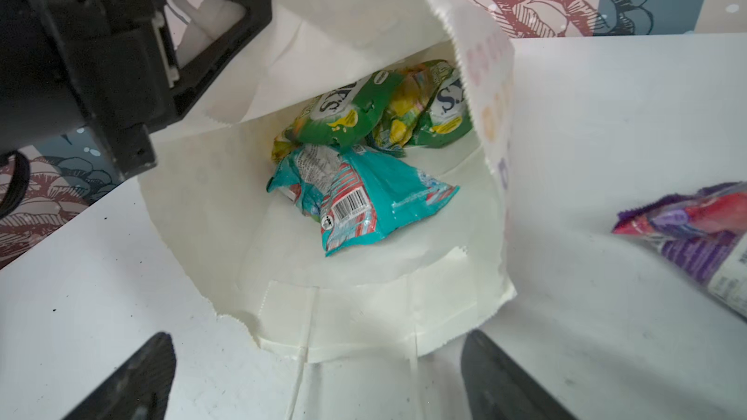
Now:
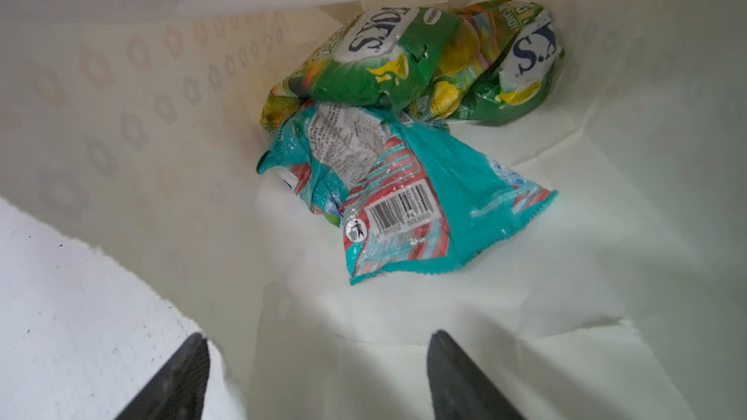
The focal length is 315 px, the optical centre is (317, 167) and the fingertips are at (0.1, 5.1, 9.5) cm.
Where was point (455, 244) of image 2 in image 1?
[380, 223]
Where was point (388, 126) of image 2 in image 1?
[341, 156]
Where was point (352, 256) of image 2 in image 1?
[325, 238]
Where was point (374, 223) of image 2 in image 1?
[336, 216]
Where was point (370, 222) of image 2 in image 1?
[334, 216]
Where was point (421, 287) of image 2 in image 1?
[367, 253]
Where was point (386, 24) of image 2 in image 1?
[345, 90]
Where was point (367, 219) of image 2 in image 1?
[332, 215]
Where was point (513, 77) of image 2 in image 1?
[439, 115]
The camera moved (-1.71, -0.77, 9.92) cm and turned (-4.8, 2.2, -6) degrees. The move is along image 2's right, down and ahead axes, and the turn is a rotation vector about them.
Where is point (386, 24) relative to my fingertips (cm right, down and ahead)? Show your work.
In image 1: (345, 90)
Lens distortion: small
Corrected for the turn = (345, 90) rotated by (4.8, -2.2, 6) degrees = (343, 65)
Disparity in x = 343 - 386 = -43 px
Pixels from centre = 343 - 317 = 26 px
Depth = (focal length * move right - pixels from centre * move ahead) / disparity = (315 * (-1.71) - 26 * 9.92) / (-43) = (-538.65 - 257.92) / (-43) = -796.57 / (-43) = 18.5 cm
Right of the camera: about 4.0 cm
Down from the camera: about -7.8 cm
From the fingertips = (right, down, depth) - fingertips = (4.0, -7.8, 18.5) - (0.1, 5.1, 9.5) = (3.9, -12.9, 9.0) cm
Would the fingertips close on that exact spot? no
